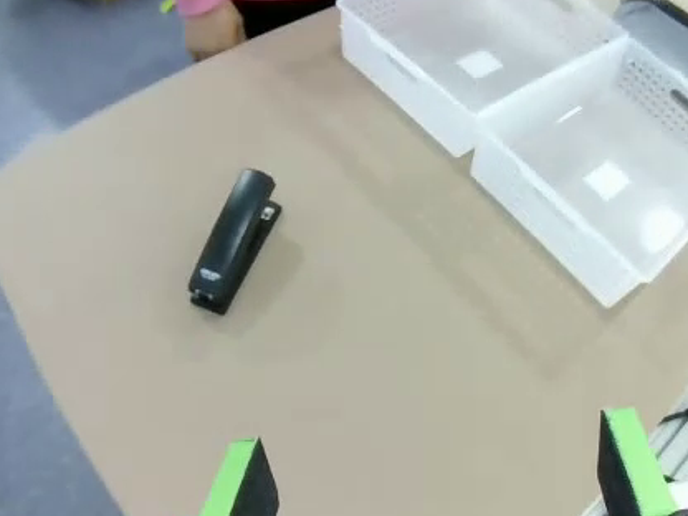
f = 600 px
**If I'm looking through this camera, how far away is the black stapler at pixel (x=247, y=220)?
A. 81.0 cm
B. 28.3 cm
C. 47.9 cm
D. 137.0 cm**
C

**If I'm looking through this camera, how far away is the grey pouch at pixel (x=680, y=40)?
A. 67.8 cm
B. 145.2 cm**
A

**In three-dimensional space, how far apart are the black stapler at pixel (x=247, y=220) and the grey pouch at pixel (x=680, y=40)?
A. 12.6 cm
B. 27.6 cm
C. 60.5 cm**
C

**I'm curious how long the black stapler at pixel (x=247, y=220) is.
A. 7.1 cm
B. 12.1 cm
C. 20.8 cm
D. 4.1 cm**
B

